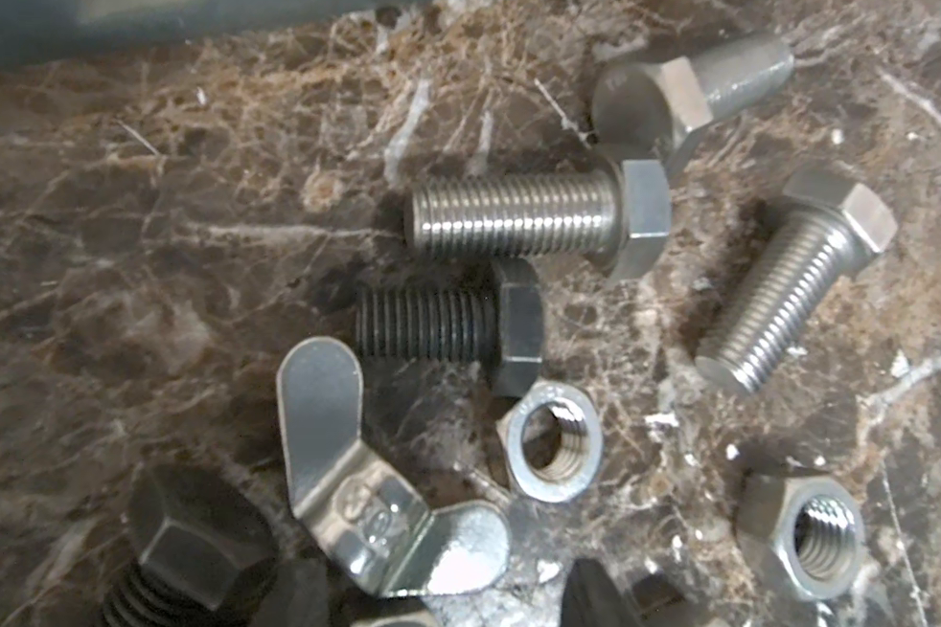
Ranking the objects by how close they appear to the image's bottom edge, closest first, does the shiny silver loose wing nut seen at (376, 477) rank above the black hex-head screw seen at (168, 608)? no
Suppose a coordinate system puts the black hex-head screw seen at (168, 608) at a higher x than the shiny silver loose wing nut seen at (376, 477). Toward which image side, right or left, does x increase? left
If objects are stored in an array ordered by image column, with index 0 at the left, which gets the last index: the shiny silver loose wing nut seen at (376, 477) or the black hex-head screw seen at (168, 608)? the shiny silver loose wing nut
